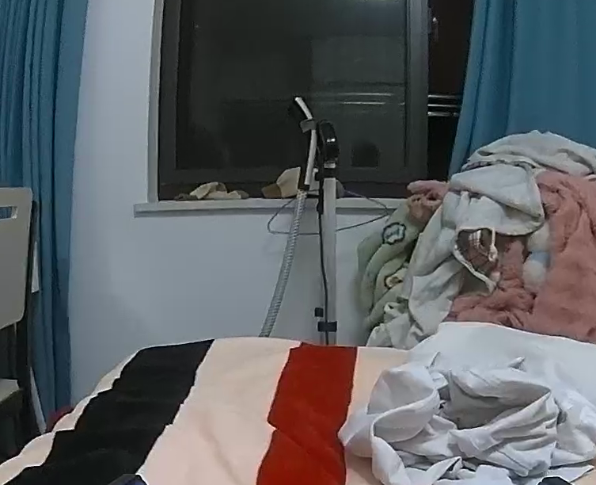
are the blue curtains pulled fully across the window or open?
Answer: open, pulled to the sides
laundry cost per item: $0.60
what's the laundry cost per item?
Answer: It's $0.60 per item.
Distance from the striped bed cover at (210, 460) to the crumpled white garment at (488, 414)? Report lengths in feet. Number only.
Answer: 0.9
Distance of the striped bed cover at (210, 460) from camera < 3 feet? Reply YES or NO.
Answer: YES
Along the viewing direction, how far away is pixel (244, 253)? Report lengths in feet. Number only.
Answer: 6.3
What depth does the camera see the stand at (325, 232) at? Report lengths in feet. Number only.
Answer: 5.1
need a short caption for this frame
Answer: Bedroom with striped bedding and piled laundry
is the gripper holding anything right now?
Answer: nothing visible
